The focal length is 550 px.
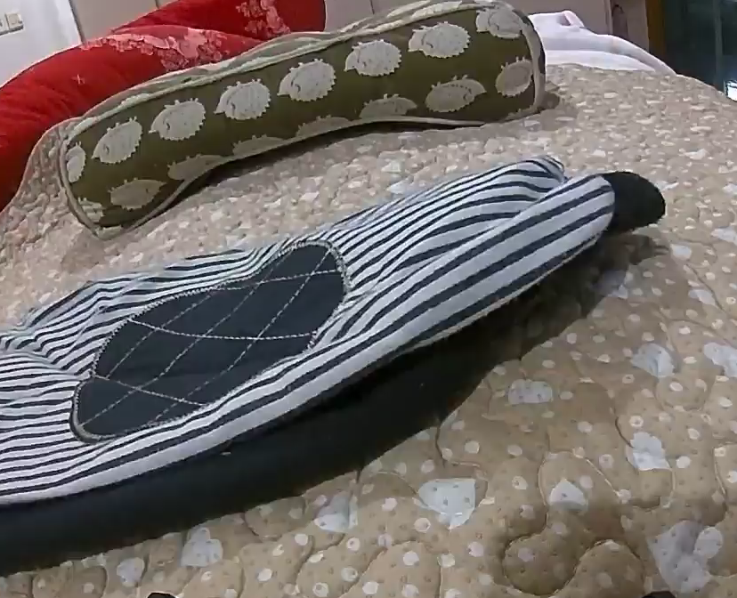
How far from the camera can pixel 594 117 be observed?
36.9 centimetres

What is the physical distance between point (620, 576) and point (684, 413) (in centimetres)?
5.1

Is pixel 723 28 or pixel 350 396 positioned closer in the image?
pixel 350 396

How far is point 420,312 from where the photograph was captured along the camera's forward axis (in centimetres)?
13.9

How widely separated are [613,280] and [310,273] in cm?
10.2

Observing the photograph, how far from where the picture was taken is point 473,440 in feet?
0.434

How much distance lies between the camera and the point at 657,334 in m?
0.148

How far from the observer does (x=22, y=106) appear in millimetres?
585

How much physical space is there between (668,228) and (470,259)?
10.7cm

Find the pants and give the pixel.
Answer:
(206, 361)

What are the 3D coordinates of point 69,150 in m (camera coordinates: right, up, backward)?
(-0.242, 0.136, -0.393)

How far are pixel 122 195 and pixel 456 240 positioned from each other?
1.115 ft

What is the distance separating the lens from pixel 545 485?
115 millimetres

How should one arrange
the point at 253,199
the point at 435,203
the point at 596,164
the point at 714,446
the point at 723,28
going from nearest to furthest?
the point at 714,446, the point at 435,203, the point at 596,164, the point at 253,199, the point at 723,28

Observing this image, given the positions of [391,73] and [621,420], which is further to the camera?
[391,73]

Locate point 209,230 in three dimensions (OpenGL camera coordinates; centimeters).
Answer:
(-9.7, 4.5, -32.7)

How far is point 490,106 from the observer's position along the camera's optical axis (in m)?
0.403

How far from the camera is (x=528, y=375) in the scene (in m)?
0.147
